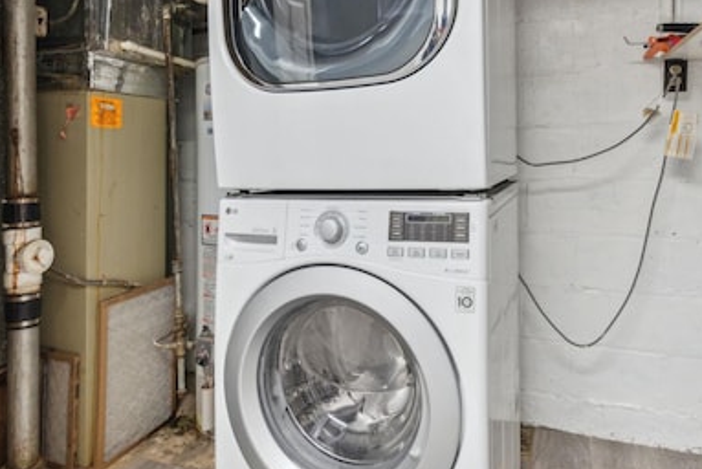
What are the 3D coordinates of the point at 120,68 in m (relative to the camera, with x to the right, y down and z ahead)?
(-0.83, -0.60, 1.87)

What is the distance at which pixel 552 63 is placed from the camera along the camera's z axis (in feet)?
6.13

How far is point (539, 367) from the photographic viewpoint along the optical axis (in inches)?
79.9

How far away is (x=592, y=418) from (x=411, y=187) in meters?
1.36

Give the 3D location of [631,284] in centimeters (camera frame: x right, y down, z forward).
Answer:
(99, 17, 187)

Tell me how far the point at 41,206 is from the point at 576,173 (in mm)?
1899

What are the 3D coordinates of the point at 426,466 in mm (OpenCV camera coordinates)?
(150, 452, 1099)

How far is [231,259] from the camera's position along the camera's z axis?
127cm

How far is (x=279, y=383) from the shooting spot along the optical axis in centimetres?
132

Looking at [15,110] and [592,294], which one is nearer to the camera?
[15,110]

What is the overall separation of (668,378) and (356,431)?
3.95 ft

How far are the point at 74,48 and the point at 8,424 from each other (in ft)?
4.04

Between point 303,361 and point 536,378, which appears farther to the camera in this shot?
point 536,378

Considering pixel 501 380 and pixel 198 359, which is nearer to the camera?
pixel 501 380

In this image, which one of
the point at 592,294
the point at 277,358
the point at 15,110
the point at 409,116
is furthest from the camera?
the point at 592,294

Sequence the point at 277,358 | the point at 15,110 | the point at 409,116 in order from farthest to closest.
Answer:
the point at 15,110 > the point at 277,358 > the point at 409,116

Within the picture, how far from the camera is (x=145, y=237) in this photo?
2043 mm

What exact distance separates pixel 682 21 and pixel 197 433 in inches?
89.4

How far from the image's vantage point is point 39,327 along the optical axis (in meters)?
1.82

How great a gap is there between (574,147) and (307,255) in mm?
1198

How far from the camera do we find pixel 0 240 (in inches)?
70.1

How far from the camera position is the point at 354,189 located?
120 cm

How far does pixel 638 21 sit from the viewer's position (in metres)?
1.74
